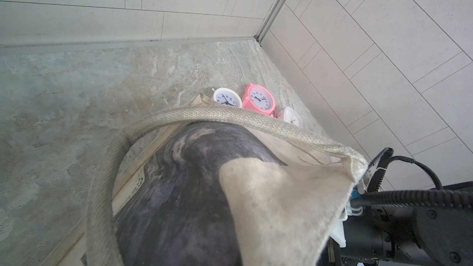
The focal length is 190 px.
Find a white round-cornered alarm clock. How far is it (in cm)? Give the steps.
Position in the image: (224, 95)
Edges: (213, 94), (240, 99)
Apparent size = sqrt((240 - 213)^2 + (99 - 94)^2) = 27 px
Actual size: about 8.3 cm
Depth = focal length * actual size / apparent size = 190 * 8.3 / 27 = 58.4 cm
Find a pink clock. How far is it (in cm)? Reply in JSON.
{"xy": [257, 99], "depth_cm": 58.4}
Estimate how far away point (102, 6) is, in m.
0.405
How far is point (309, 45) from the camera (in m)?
0.745
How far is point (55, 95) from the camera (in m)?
0.344
